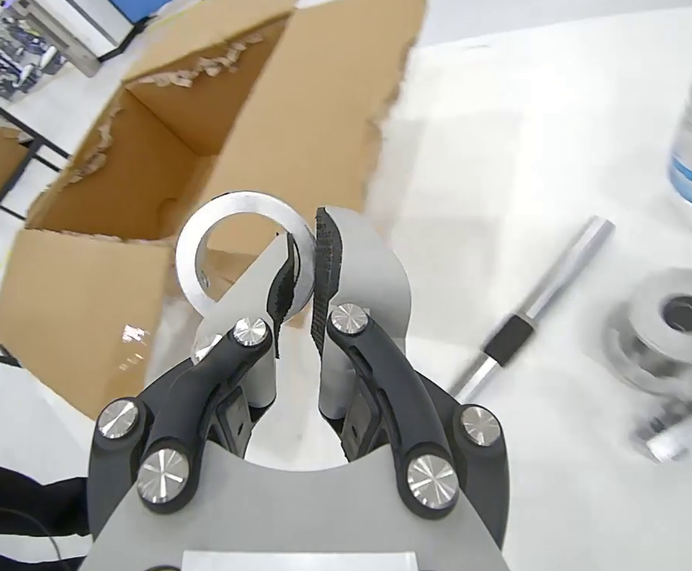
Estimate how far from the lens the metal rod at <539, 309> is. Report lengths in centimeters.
Looks like 25.7 centimeters.
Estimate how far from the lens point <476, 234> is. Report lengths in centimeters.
Looks like 30.8 centimeters.
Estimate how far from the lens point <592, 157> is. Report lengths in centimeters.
Looks like 28.4 centimeters.
